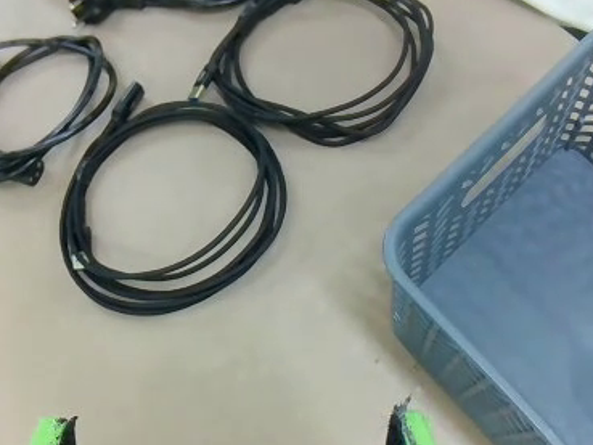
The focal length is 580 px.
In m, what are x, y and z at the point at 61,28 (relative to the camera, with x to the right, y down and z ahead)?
(-0.222, -0.192, 0.509)

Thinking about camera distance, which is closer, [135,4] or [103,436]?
[103,436]

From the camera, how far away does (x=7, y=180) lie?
1.426 feet

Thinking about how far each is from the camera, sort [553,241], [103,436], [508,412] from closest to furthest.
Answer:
1. [508,412]
2. [103,436]
3. [553,241]

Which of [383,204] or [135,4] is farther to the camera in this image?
[135,4]

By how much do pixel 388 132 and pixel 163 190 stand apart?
0.568ft

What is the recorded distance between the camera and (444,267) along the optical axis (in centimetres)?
38.0

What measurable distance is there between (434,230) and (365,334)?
0.10 m

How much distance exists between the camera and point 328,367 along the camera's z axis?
0.36 meters

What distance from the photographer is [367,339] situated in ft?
1.21

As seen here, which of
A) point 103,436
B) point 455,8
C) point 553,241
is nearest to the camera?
point 103,436

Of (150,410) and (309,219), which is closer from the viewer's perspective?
(150,410)

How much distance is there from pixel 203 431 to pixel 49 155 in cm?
25.9

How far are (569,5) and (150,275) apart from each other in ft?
1.34

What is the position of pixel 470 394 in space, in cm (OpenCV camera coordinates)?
(9.5, 9.0, 29.3)

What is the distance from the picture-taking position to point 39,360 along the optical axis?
1.247ft

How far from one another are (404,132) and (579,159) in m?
0.14

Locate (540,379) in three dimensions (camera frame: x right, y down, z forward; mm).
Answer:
(161, 99, 346)

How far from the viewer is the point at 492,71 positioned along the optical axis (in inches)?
17.48

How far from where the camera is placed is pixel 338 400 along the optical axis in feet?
1.16

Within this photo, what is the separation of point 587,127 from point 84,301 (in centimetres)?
38.4

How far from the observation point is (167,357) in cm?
37.4

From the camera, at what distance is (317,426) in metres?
0.35
